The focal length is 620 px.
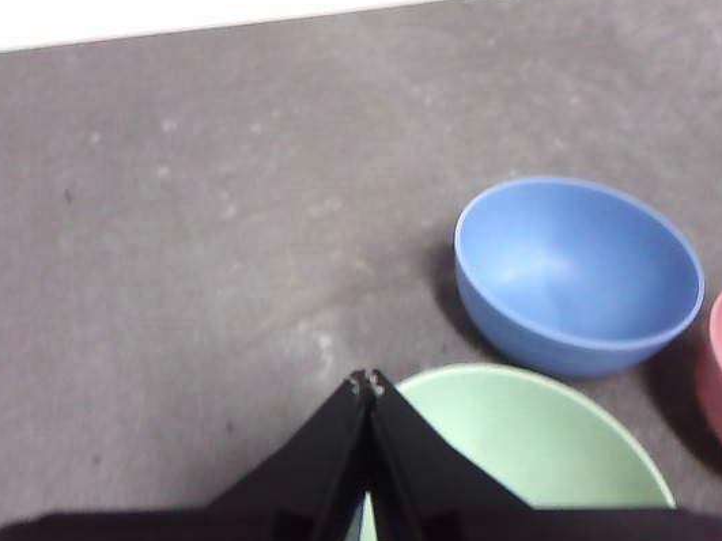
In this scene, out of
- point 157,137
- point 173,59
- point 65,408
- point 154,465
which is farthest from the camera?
point 173,59

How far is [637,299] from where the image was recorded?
412 millimetres

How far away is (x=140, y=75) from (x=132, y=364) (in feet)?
1.308

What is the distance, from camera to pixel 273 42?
748 mm

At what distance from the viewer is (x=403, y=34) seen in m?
0.782

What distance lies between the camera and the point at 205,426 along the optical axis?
37.4 cm

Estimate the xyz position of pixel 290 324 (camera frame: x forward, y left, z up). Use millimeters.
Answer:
(434, 50, -38)

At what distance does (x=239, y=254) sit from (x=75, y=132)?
24.1 cm

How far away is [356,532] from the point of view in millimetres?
115

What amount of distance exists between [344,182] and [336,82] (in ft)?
0.613

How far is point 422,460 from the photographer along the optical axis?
91 mm

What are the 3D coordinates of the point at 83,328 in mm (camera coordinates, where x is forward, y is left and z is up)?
(423, 188, -39)

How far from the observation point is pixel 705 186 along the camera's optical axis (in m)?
0.568

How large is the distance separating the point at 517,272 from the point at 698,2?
0.707 meters

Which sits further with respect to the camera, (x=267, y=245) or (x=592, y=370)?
(x=267, y=245)

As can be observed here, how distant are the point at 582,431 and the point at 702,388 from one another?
0.091 metres

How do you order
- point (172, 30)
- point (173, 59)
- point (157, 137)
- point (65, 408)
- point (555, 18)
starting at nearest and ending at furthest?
1. point (65, 408)
2. point (157, 137)
3. point (173, 59)
4. point (172, 30)
5. point (555, 18)

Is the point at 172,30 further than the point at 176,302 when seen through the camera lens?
Yes

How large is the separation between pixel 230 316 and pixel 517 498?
37.2cm

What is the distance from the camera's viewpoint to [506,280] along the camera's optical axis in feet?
1.485

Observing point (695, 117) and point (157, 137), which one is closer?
point (157, 137)

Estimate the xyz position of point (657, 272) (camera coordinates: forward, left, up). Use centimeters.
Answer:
(40.8, -19.6, -0.1)

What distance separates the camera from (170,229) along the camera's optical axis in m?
0.499
